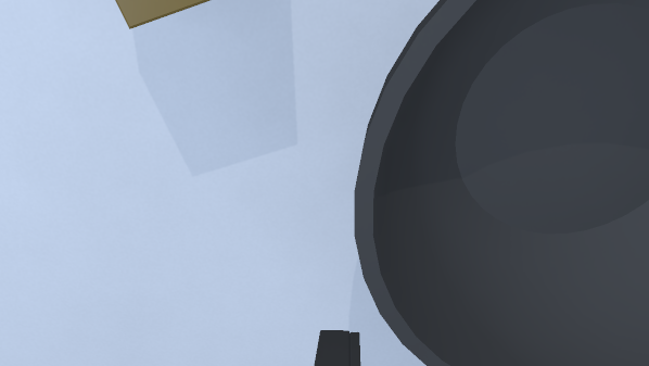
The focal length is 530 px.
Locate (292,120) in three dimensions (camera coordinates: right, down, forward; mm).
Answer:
(-7, -14, 114)

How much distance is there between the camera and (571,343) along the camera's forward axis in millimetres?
115

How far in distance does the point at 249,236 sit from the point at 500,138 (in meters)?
0.062

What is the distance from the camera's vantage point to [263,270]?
133 millimetres

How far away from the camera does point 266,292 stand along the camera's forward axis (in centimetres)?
13.6

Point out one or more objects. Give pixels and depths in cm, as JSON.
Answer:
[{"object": "bowl", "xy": [529, 185], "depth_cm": 11.7}]

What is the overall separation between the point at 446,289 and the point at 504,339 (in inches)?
0.65

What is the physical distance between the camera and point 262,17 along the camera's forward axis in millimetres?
104

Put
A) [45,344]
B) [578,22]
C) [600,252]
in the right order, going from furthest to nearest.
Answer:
[45,344]
[600,252]
[578,22]

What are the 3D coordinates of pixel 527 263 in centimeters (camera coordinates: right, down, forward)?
(4.7, 1.8, 12.2)

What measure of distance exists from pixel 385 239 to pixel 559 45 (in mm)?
51

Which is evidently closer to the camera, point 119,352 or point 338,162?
point 338,162

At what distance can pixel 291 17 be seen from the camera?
104 millimetres

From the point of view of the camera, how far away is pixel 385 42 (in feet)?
0.349

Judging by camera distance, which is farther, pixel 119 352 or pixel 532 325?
pixel 119 352

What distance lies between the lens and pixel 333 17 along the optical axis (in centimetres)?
10.4

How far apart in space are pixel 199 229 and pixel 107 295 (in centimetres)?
3.2

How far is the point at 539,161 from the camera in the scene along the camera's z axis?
11.4 cm
